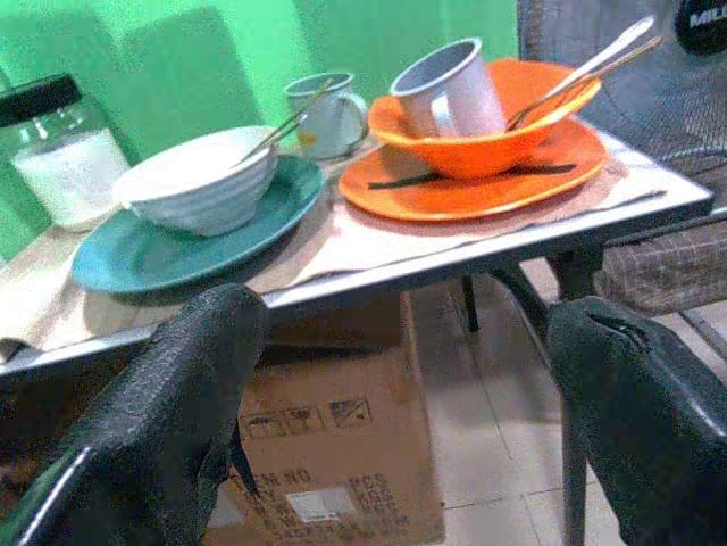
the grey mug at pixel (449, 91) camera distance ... 14 inches.
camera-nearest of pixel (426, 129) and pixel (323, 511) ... Pixel (426, 129).
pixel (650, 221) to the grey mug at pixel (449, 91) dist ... 7 inches.
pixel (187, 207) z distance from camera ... 15 inches.
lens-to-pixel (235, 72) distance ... 22 inches.
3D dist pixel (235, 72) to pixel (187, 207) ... 10 inches.
